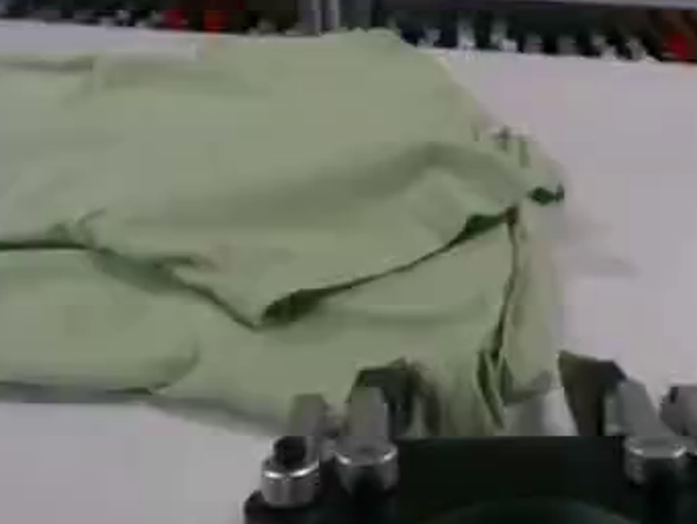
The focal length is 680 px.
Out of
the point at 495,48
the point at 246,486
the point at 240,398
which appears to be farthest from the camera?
the point at 495,48

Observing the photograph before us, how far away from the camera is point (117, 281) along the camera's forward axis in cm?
29.7

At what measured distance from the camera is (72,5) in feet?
5.063

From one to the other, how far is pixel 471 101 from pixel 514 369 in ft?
0.892

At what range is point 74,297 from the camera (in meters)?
0.288

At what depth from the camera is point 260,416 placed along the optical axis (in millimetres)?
230

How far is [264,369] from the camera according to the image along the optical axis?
0.806 ft

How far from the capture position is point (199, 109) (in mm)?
452

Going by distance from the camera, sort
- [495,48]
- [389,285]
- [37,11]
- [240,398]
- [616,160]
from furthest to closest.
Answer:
[37,11], [495,48], [616,160], [389,285], [240,398]

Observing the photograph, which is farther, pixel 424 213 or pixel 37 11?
pixel 37 11

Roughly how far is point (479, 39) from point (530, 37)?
11.6 cm

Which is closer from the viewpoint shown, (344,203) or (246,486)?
(246,486)

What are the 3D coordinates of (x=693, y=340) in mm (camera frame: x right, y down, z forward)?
(137, 32, 250)

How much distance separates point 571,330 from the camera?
10.20 inches

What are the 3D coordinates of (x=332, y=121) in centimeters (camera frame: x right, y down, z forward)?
(-0.9, -8.6, 42.3)

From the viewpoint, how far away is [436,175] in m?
0.338

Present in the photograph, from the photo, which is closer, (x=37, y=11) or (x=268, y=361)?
(x=268, y=361)

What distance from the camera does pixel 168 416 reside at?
0.233 meters

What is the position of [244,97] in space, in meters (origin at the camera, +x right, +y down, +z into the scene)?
(-0.068, -0.110, 0.470)

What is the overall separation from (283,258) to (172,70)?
25.6 centimetres

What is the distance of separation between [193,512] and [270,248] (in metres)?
0.129

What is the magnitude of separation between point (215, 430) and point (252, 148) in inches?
7.82

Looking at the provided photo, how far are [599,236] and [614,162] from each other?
9.0 cm
